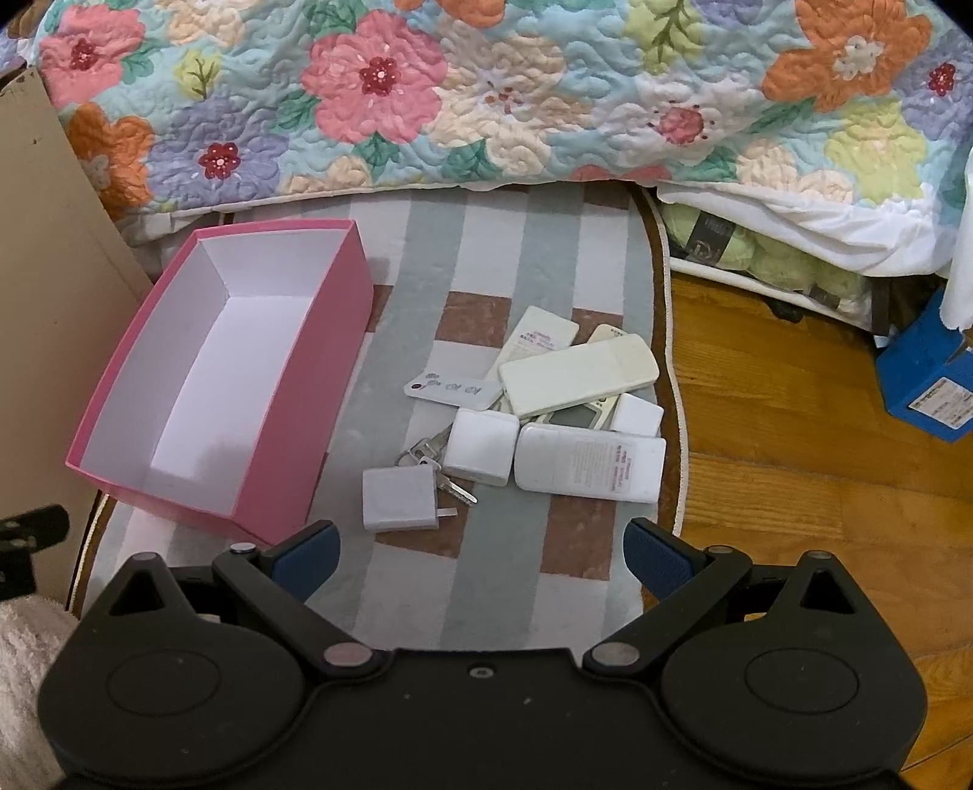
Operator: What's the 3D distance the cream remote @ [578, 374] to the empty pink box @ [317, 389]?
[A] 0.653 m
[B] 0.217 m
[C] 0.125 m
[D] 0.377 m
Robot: [B] 0.217 m
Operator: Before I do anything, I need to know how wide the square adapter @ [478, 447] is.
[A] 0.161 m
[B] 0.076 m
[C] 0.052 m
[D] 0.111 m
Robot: [C] 0.052 m
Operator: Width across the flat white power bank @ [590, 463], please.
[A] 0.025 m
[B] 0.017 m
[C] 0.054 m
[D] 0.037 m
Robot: [C] 0.054 m
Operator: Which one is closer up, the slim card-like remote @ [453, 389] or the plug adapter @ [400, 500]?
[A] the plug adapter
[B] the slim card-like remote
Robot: [A] the plug adapter
